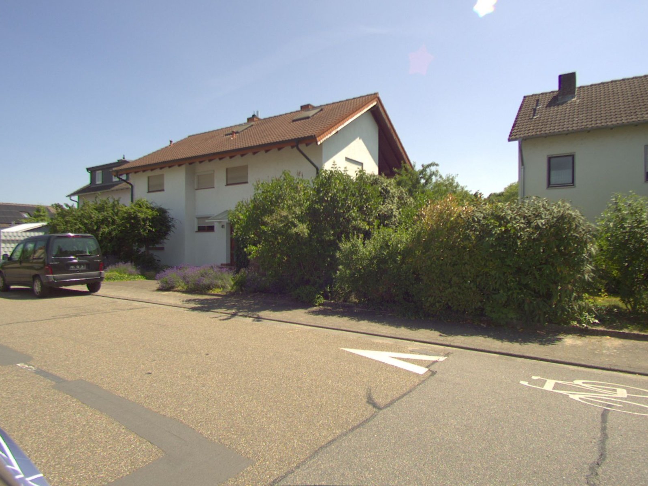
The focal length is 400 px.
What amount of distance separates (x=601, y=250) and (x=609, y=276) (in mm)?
2558

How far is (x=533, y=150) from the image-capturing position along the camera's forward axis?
53.9 feet

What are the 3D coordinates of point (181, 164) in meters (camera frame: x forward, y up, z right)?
(19.27, 3.63, -6.82)

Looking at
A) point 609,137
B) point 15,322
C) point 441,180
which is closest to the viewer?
point 15,322

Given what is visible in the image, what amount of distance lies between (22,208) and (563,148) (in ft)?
220

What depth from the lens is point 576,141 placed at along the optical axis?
51.2 ft

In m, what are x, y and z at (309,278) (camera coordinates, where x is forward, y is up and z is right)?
(10.16, -0.86, -0.36)

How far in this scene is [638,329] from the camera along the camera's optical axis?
23.3 feet

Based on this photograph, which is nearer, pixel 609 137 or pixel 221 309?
pixel 221 309

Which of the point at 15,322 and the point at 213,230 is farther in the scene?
the point at 213,230

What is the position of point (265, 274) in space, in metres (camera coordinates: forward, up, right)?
(13.18, -0.99, -1.93)

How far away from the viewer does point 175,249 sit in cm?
2066

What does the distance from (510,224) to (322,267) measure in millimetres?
4437

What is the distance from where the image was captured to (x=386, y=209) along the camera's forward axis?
12.1 metres

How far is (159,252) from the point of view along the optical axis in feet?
69.9

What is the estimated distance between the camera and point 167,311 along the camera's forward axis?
9.86 metres

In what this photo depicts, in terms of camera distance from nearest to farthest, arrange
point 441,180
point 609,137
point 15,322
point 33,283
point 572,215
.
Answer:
point 572,215, point 15,322, point 33,283, point 609,137, point 441,180

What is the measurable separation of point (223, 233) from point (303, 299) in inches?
432

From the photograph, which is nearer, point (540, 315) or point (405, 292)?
point (540, 315)

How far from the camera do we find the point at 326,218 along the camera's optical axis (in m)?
10.1

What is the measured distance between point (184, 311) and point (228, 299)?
170 centimetres

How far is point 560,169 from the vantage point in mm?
15987

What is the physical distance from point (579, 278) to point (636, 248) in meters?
2.41
